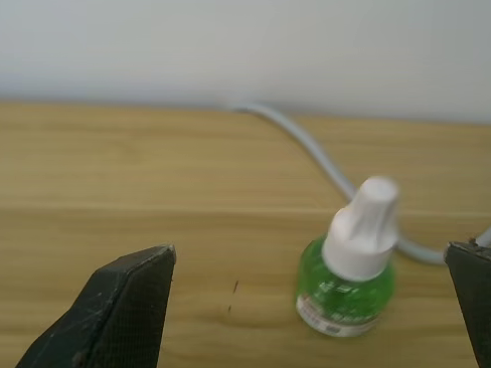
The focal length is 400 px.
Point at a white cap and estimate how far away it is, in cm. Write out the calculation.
Location: (361, 239)
Edges: (334, 217), (396, 239)
Size in pixels = sqrt((396 - 334)^2 + (239 - 217)^2) = 66 px
True size ≈ 2.3 cm
Distance = focal length * true size / size in pixels = 400 * 2.3 / 66 = 13.9 cm
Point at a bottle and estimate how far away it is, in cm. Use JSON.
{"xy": [345, 280], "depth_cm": 15.1}
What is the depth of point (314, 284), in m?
0.164
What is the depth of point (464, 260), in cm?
9.2
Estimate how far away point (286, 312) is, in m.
0.185
